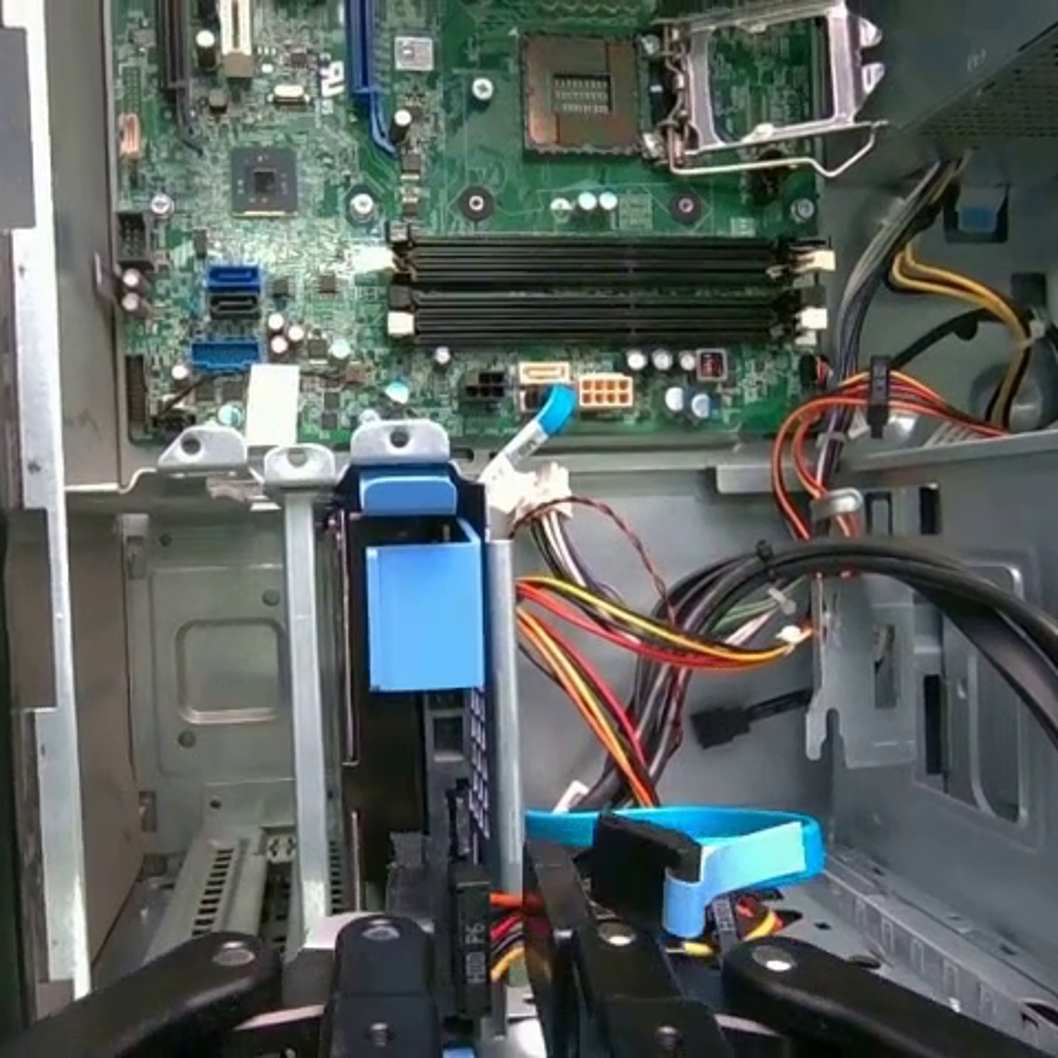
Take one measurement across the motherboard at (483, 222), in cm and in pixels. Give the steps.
Physical size ≈ 24.2 cm
Edges: (117, 222), (816, 222)
Size in the image = 816 - 117 = 699 px
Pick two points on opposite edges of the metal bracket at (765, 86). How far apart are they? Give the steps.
Physical size ≈ 6.4 cm
Edges: (674, 84), (873, 90)
Size in the image = √((873 - 674)² + (90 - 84)²) = 199 px
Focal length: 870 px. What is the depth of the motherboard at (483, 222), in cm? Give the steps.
Depth = focal length × physical size / size in the image = 870 × 24.2 / 699 = 30.1 cm
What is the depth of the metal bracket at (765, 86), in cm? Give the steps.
Depth = focal length × physical size / size in the image = 870 × 6.4 / 199 = 28.0 cm
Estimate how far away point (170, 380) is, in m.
0.286
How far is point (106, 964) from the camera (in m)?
0.227
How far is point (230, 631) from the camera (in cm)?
30.6
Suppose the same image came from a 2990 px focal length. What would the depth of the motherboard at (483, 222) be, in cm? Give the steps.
Depth = focal length × physical size / size in the image = 2990 × 24.2 / 699 = 103.5 cm
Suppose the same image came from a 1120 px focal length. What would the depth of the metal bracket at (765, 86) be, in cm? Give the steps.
Depth = focal length × physical size / size in the image = 1120 × 6.4 / 199 = 36.0 cm
